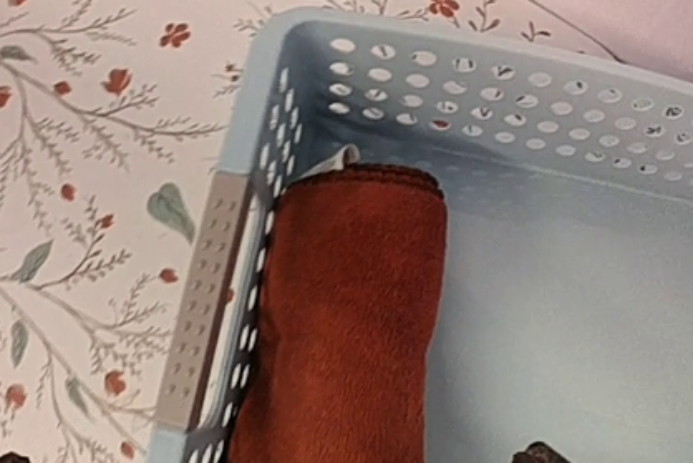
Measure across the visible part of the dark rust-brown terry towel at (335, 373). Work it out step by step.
Physical span: about 6.0 cm
Edge pixels: (255, 362), (424, 386)
Span in pixels = sqrt((424 - 255)^2 + (386 - 362)^2) = 171 px
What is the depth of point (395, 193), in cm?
19.3
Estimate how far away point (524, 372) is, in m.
0.218
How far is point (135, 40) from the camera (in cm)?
29.6
